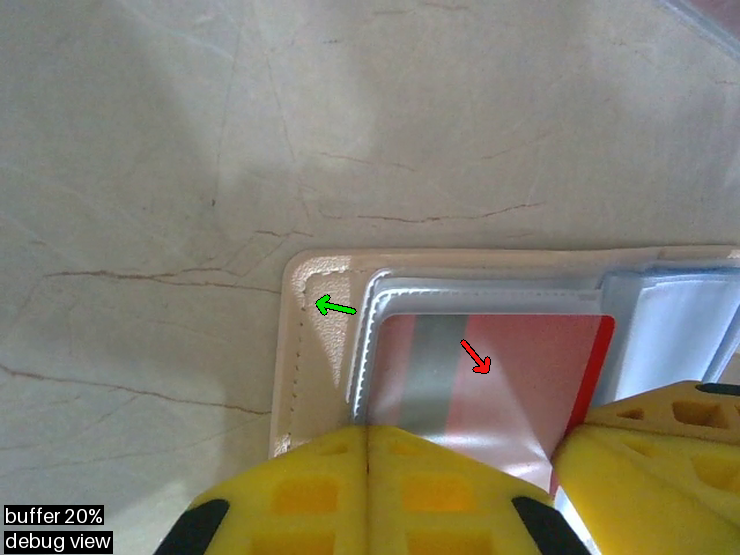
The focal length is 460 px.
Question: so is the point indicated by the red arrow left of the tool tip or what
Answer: No

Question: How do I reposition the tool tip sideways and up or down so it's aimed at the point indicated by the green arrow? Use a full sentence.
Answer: Aligning the claw with the point indicated by the green arrow in the tool frame takes 9 mm left and 33 mm up.

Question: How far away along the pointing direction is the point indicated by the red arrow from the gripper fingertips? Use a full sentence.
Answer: The approach depth from the fingertips to the point indicated by the red arrow is about 10 mm.

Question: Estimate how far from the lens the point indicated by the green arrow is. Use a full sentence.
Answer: The photo places the point indicated by the green arrow at a depth of 81 mm.

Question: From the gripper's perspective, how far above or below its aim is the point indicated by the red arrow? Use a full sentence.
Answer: The gripper's vertical error to the point indicated by the red arrow, expressed in its own frame, is 13 mm up.

